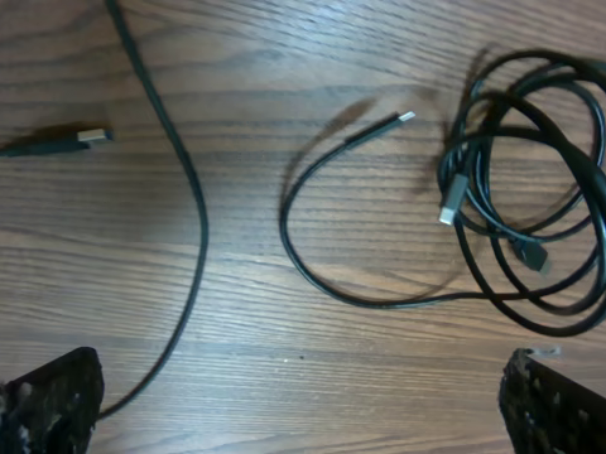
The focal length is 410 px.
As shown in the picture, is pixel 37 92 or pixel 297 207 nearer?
pixel 37 92

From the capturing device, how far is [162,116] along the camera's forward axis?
212 mm

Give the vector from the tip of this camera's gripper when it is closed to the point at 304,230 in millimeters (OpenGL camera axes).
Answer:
(1, 32, -161)

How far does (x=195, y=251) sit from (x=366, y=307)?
0.125 meters

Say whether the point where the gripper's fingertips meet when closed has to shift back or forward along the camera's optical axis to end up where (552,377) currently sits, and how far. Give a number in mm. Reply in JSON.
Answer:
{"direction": "back", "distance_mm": 17}

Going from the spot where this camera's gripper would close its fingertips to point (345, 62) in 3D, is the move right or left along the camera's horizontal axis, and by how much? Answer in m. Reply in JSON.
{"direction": "right", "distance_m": 0.023}

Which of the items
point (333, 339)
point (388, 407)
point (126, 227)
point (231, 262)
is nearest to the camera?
point (126, 227)

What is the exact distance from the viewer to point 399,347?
314 mm

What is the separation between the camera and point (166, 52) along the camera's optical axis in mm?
201

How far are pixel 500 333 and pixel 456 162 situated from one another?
6.43 inches

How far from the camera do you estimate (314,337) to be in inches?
11.62

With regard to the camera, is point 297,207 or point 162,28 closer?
point 162,28

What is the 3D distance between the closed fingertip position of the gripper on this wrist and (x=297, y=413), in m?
0.258

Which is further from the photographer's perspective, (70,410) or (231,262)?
(231,262)

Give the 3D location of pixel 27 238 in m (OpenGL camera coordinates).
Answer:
(-0.154, -0.007, -0.228)

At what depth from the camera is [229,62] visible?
208 mm

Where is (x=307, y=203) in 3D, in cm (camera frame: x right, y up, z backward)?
(0.3, 1.4, -24.9)

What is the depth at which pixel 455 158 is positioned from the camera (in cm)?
24.6

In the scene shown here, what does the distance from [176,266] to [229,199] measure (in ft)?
0.179

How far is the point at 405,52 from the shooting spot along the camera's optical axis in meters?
0.221

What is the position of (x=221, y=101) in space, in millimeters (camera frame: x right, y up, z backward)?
(-43, 66, -215)

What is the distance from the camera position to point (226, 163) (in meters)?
0.230

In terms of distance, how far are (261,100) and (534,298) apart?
0.829 feet

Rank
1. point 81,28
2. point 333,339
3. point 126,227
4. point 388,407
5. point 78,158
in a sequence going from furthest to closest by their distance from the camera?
point 388,407 > point 333,339 > point 126,227 > point 78,158 > point 81,28

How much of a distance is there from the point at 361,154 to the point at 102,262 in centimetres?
16.6

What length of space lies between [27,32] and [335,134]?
15.6cm

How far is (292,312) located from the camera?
28.2 centimetres
